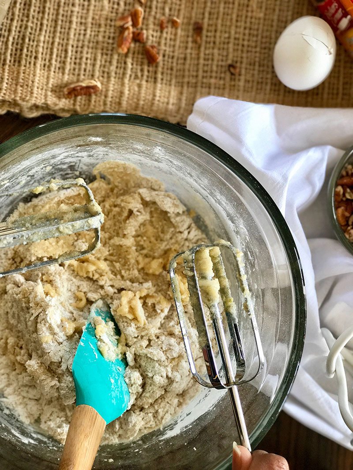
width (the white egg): 0.043 m.
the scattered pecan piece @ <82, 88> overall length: 0.029 m.
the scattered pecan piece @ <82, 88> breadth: 0.011 m.
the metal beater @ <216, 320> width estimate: 0.048 m.
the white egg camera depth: 0.465 m.
